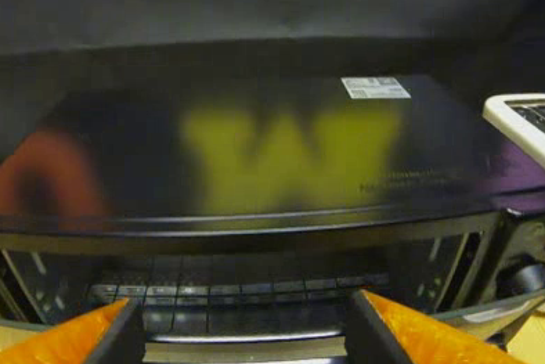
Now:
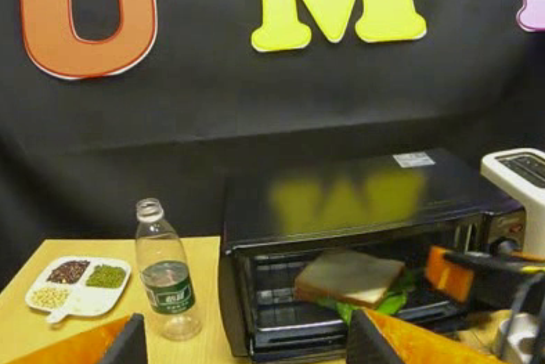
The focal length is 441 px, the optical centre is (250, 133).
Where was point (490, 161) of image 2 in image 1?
[498, 106]
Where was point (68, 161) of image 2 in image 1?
out of view
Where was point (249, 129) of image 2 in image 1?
[147, 38]
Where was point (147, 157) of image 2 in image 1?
[23, 70]
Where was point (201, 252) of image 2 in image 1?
hidden
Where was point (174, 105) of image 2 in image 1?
[53, 5]
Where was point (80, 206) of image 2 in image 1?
out of view
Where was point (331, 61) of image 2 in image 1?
out of view
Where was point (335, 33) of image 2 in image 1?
out of view
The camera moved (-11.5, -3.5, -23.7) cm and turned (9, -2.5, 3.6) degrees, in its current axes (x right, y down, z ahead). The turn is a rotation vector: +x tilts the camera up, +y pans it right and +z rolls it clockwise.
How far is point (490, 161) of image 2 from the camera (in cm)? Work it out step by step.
Match in image 1: (498, 106)
Lens distortion: too large to triangulate
Depth ~ 61.3 cm
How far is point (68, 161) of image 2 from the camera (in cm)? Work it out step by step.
Match in image 1: out of view, so can't triangulate
Depth ~ 82.0 cm
